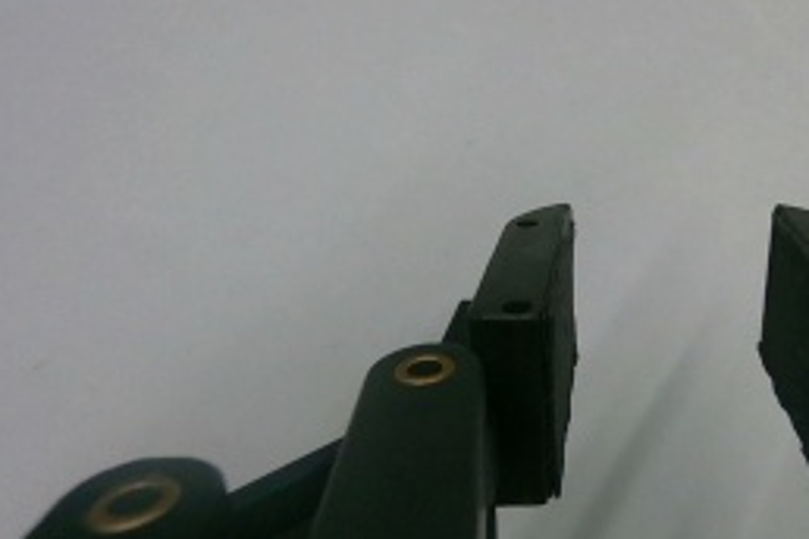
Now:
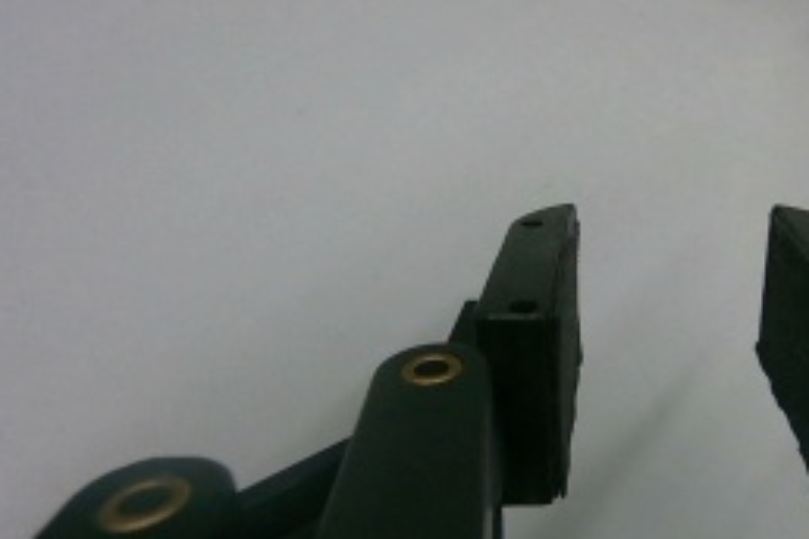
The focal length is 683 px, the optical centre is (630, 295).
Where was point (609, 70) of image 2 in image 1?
[431, 227]
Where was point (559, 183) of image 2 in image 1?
hidden
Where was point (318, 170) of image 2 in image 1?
[58, 448]
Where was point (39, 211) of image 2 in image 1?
out of view
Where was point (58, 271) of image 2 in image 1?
out of view
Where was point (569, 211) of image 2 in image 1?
on the gripper
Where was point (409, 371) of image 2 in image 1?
on the gripper
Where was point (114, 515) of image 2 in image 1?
on the gripper
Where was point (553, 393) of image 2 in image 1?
on the gripper
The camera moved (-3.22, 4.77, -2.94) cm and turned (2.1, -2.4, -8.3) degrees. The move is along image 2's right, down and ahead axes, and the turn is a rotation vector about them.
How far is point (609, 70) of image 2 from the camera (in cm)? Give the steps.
Same point in image 1: (431, 227)
Lens distortion: small
Corrected for the turn = (431, 227) rotated by (-2.1, 2.4, 8.3) degrees = (472, 227)
Disparity in y = 227 − 70 = 157 px
Pixels from centre = 227 − 295 = -68 px
Depth = (focal length × move down − pixels from centre × move ahead) / disparity = (683 × 4.77 − (-68) × (-2.94)) / 157 = (3257.91 − 199.92) / 157 = 3057.99 / 157 = 19.5 cm
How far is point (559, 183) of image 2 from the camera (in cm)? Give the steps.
Same point in image 1: hidden, so can't triangulate
Depth by eye ≈ 17.0 cm
